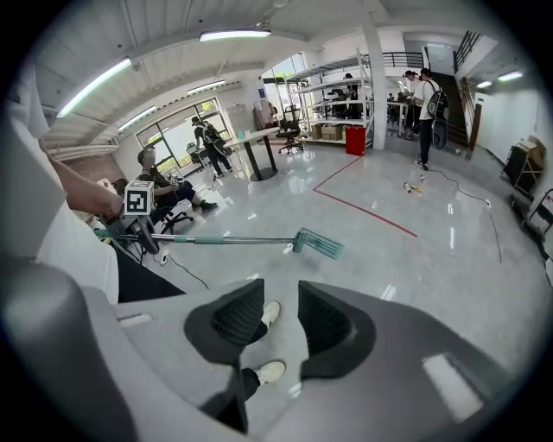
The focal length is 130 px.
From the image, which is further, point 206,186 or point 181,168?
point 181,168

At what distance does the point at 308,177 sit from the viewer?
167.0 centimetres

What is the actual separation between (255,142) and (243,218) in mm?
4012

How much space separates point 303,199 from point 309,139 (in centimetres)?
201.4

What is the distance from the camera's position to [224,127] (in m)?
3.994

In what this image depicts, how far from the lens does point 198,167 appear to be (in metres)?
3.787

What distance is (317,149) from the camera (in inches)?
96.00

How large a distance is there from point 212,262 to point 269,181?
1.314 metres

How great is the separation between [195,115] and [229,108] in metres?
1.205

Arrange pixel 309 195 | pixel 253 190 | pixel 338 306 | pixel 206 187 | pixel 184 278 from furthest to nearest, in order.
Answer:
pixel 206 187, pixel 253 190, pixel 309 195, pixel 184 278, pixel 338 306

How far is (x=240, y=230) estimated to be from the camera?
1.258 metres

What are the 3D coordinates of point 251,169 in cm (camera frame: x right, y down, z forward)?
(-57.8, -101.0, 245.2)

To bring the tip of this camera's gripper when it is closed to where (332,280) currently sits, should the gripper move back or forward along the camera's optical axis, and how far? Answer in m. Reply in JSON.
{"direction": "forward", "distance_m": 0.629}

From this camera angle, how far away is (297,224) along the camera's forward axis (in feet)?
3.681

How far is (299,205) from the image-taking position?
1310 mm

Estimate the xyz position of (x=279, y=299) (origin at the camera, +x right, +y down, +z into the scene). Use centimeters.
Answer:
(-0.4, 49.2, 73.6)

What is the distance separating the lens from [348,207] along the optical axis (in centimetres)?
110.8

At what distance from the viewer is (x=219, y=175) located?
2700 mm

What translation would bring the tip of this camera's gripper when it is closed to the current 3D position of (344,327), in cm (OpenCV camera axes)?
(4.1, 0.5, -5.3)

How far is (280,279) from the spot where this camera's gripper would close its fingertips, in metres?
0.794

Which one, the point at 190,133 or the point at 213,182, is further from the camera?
the point at 190,133

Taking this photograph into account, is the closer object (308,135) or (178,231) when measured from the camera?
(178,231)

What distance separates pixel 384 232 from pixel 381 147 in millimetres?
1953

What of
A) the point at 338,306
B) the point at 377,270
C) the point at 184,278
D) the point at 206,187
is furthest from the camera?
the point at 206,187

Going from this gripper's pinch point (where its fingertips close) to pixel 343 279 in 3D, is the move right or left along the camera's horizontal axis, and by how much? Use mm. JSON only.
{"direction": "right", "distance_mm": 401}

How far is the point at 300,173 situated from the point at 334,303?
1895mm

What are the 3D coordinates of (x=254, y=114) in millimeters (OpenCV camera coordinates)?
(-963, -3988, 4045)
